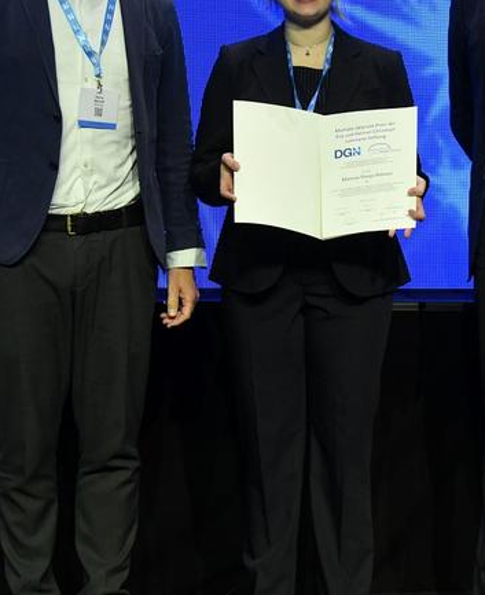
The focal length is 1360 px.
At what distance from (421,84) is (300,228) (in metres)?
1.15

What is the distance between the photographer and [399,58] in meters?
2.91

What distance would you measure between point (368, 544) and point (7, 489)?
0.78 meters

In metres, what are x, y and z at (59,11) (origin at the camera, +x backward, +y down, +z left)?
(-2.88, -0.60, 0.38)

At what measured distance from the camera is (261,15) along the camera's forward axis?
3.71 metres

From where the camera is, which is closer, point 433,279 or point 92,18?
point 92,18

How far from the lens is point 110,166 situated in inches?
114

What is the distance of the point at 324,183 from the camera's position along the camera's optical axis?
109 inches

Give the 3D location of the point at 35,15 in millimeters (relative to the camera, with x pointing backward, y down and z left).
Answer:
(-2839, -584, 430)

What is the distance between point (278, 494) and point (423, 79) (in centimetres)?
136

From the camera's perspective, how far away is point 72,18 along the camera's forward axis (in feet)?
9.44

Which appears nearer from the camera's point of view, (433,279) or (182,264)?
(182,264)

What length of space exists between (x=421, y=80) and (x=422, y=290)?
0.58 m

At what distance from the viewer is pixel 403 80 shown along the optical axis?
2.90m

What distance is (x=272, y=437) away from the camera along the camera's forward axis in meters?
2.93

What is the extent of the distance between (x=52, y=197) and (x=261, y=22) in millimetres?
1119

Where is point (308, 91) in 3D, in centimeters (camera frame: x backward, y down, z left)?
(-287, -44, -14)

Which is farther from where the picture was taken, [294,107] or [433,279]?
[433,279]

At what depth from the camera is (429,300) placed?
11.6 feet

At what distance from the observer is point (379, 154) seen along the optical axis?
274 centimetres

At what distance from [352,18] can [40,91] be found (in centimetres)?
118
